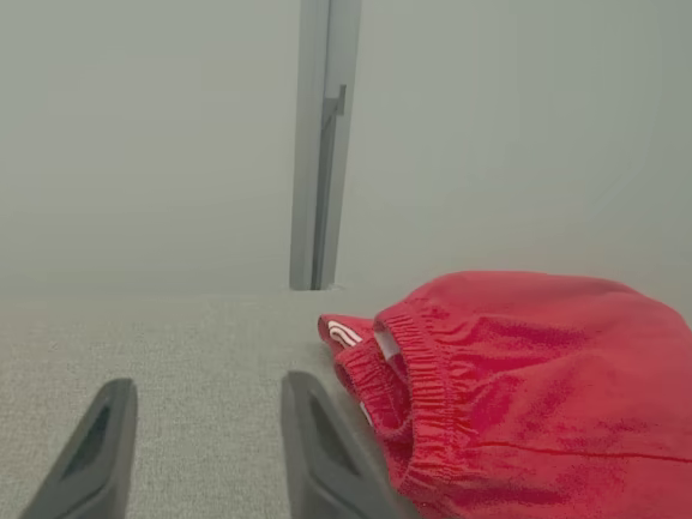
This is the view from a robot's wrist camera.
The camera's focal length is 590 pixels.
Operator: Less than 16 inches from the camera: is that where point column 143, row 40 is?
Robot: no
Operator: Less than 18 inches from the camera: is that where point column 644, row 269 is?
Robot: no
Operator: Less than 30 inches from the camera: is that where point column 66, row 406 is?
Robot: yes
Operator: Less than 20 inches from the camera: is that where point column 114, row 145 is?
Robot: no
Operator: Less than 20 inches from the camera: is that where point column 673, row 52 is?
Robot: no
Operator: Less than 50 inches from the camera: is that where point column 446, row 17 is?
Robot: yes
